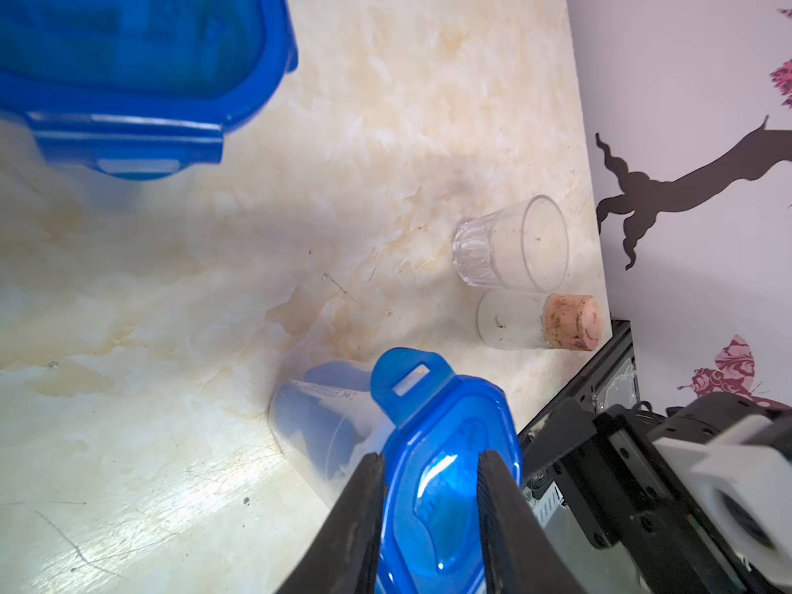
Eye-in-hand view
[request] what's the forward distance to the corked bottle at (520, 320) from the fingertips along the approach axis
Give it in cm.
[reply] In the gripper's forward direction, the gap from the tips to the corked bottle at (520, 320) measures 22.0 centimeters.
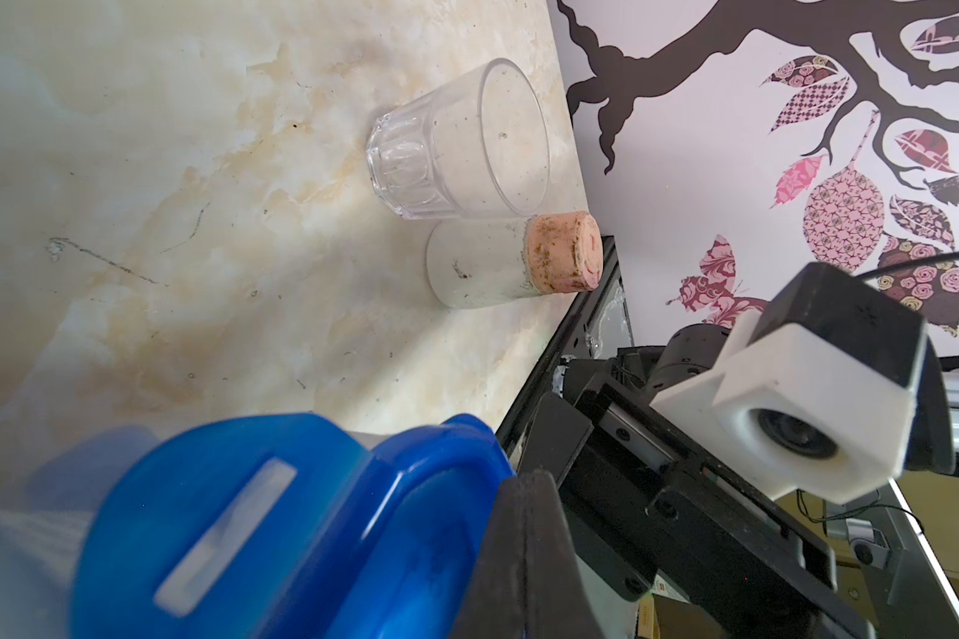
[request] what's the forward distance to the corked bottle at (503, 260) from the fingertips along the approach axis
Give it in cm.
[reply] In the gripper's forward direction, the gap from the tips to the corked bottle at (503, 260) measures 18.1 centimeters.
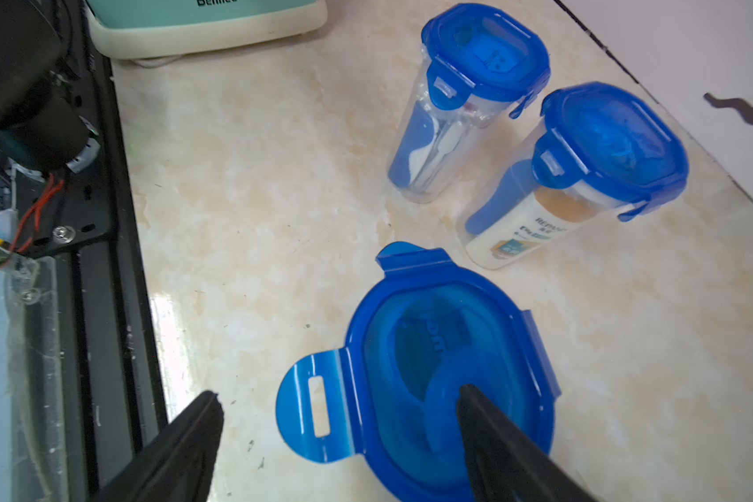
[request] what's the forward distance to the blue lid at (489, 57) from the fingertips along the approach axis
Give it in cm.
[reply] In the gripper's forward direction, the gap from the tips to the blue lid at (489, 57) measures 16.8 centimeters.
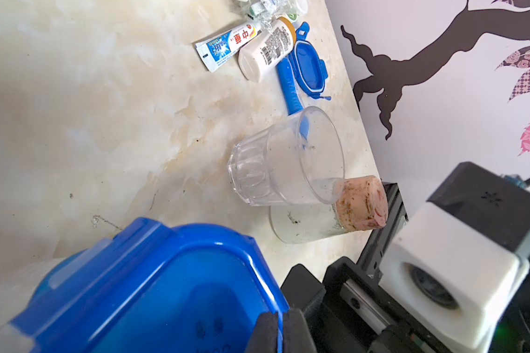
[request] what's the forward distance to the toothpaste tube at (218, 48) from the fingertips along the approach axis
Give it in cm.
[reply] In the gripper's forward direction, the gap from the tips to the toothpaste tube at (218, 48) measures 27.4 centimeters.
